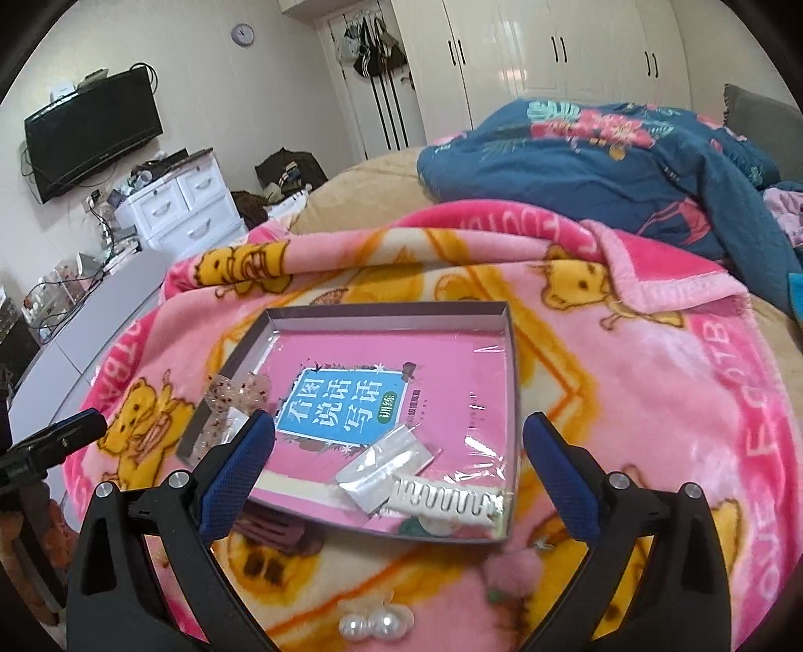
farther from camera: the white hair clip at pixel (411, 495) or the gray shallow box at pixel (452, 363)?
The gray shallow box
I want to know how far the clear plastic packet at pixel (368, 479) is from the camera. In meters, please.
About 0.209 metres
